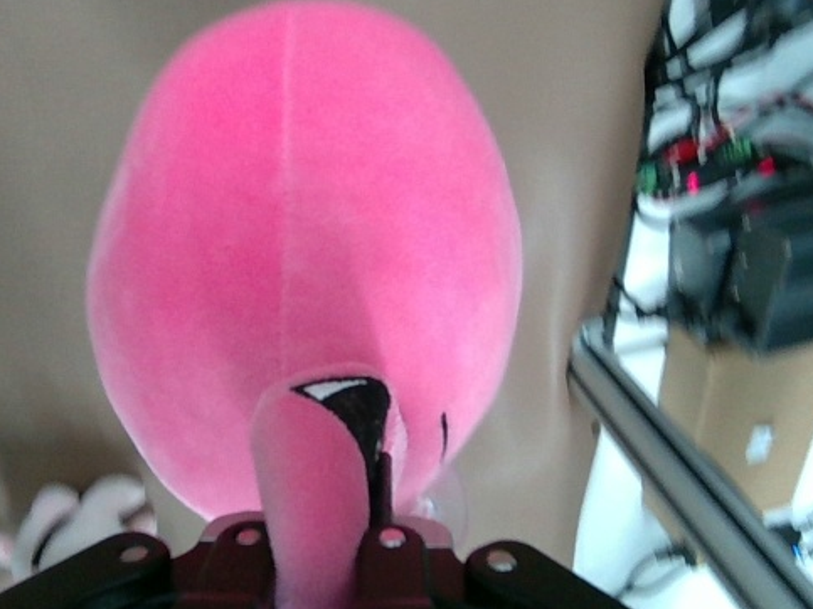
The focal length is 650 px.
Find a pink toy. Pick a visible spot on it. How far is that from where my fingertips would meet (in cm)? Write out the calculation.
Where the fingertips would meet: at (339, 517), depth ≈ 16.4 cm
Pink toy: at (305, 254), depth ≈ 18.0 cm
Forward = object depth - fingertip depth = 18.0 - 16.4 = 1.6 cm
Right of the fingertips ≈ -1.0 cm
Down from the fingertips ≈ -6.7 cm
Distance = sqrt(forward^2 + right^2 + down^2) = sqrt(1.6^2 + (-1.0)^2 + (-6.7)^2) = 7.0 cm
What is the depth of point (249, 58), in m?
0.220
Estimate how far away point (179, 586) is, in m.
0.113
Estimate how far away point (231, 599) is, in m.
0.096
